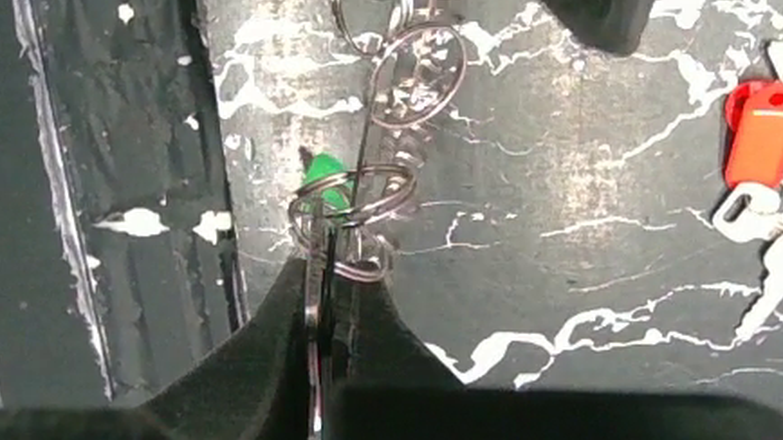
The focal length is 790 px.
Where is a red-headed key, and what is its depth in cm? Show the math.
Position in the image: (773, 110)
Edge pixels: (752, 181), (778, 83)
Size in the image = √((778 - 752)² + (181 - 83)²) = 101 px
Real size ≈ 4.0 cm
Depth = focal length × real size / size in the image = 790 × 4.0 / 101 = 31.3 cm
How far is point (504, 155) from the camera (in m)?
0.317
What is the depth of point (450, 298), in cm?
33.8
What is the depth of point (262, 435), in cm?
6.2
